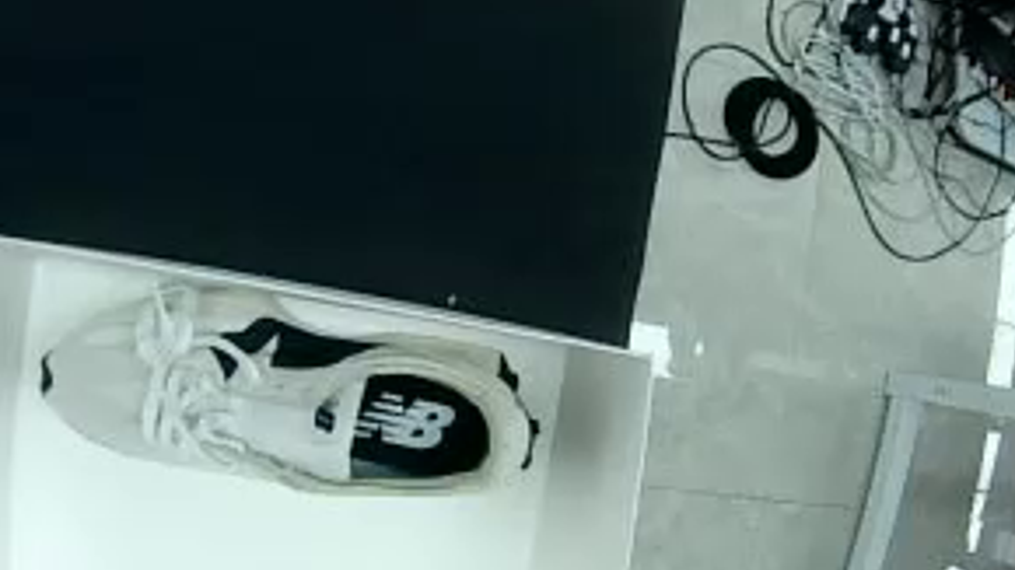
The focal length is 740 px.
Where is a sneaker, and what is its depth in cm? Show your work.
Location: (218, 379)
Endpoints: (273, 480), (303, 326)
Apparent size = √((303 - 273)² + (480 - 326)²) = 157 px
True size ≈ 8.6 cm
Depth = focal length × true size / apparent size = 740 × 8.6 / 157 = 40.5 cm
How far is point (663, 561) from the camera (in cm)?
130.7
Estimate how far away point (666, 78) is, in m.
0.472
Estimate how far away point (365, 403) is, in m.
0.410
